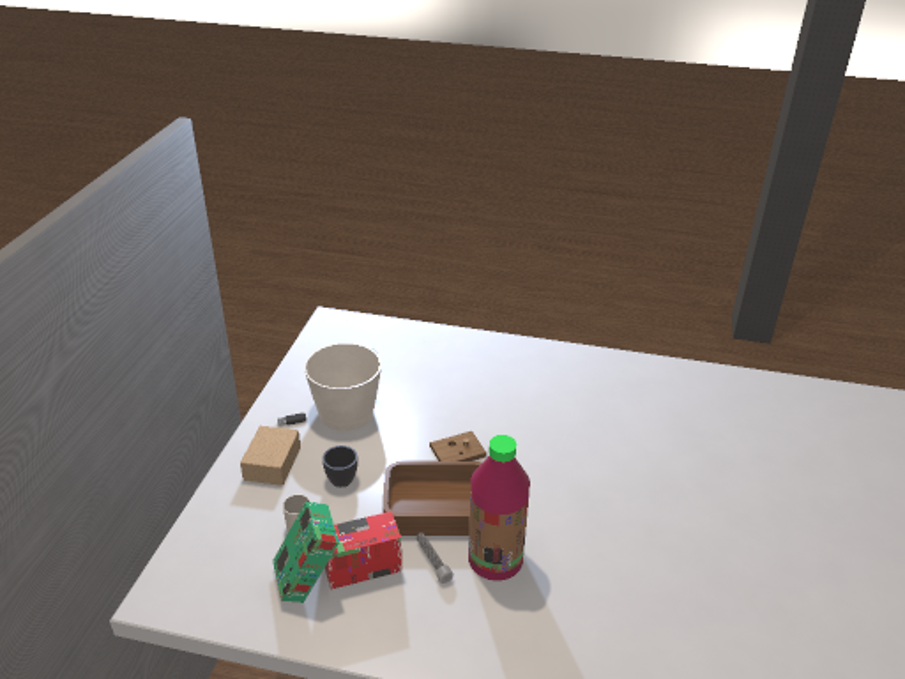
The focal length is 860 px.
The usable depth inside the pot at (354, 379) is 3.3 in.
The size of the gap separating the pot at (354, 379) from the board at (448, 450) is 4.0 in.
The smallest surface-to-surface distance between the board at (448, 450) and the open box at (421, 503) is 0.8 in.
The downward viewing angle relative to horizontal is 35°.
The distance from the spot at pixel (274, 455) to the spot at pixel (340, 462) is 3.4 in.
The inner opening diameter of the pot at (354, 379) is 4.1 in.
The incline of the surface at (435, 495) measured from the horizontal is 0°.
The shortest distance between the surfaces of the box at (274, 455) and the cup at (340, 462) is 2.0 in.
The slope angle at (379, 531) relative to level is 1°.
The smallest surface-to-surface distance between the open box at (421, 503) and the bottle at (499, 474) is 0.3 in.
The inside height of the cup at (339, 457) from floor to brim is 1.5 in.
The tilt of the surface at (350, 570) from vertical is 0°.
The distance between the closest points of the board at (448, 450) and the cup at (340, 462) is 4.5 in.
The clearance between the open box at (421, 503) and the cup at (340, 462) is 1.6 in.
